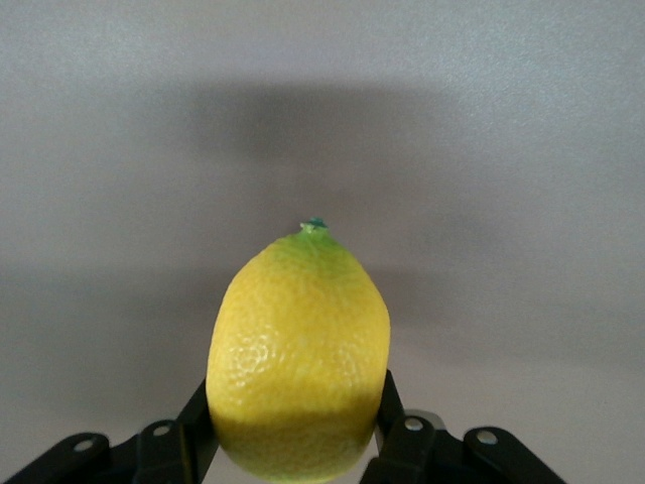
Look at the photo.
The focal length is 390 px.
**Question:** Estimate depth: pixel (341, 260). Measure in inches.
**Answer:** ~5.3 inches

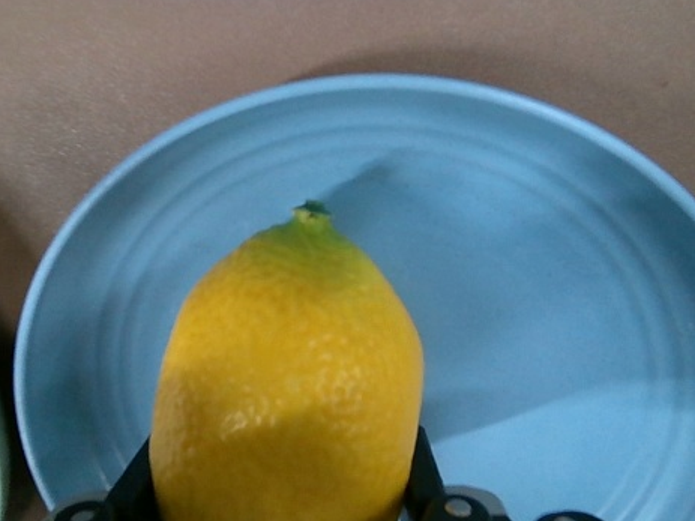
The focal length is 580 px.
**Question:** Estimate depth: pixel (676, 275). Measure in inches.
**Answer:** ~5.4 inches

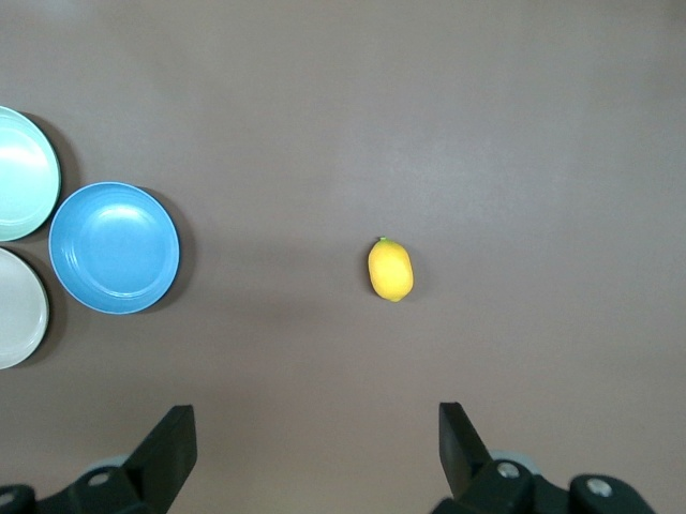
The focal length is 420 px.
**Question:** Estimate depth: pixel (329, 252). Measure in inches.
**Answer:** ~24.4 inches

